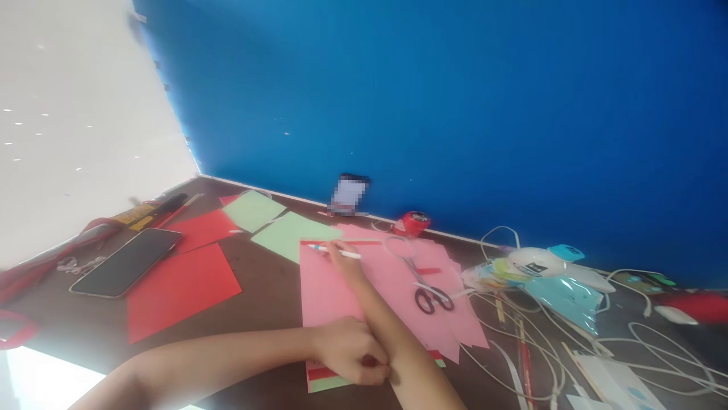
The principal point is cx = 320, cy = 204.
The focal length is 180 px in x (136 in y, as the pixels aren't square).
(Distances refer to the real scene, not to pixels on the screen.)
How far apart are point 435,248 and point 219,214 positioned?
0.574m

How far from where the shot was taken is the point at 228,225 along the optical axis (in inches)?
17.24

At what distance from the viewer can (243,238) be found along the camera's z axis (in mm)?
418

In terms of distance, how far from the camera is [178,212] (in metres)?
0.442

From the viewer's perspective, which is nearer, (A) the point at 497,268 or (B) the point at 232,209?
(A) the point at 497,268

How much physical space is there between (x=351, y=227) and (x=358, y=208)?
78 millimetres

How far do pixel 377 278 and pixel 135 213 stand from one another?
57.0 cm

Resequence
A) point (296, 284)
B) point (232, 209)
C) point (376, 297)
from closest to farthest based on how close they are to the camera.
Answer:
point (376, 297)
point (296, 284)
point (232, 209)

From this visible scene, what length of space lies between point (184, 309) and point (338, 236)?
33.3 centimetres

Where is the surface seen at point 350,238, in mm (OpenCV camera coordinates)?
(76, 116, 462)

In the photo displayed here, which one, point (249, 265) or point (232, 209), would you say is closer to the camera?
point (249, 265)

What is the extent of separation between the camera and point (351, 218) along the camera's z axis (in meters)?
0.532

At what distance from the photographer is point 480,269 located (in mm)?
379

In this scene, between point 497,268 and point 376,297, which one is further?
point 497,268

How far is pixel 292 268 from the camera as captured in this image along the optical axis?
373 mm

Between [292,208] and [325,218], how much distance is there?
0.105 metres

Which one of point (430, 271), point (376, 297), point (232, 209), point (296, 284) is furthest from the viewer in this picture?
point (232, 209)

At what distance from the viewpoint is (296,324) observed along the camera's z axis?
0.290 metres

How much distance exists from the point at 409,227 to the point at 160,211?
611 mm

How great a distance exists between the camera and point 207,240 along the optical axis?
15.62 inches

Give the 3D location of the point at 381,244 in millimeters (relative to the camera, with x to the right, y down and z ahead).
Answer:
(157, 133, 462)

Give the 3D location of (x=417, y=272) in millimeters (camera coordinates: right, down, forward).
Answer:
(218, 203, 406)

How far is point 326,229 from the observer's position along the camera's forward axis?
479 millimetres
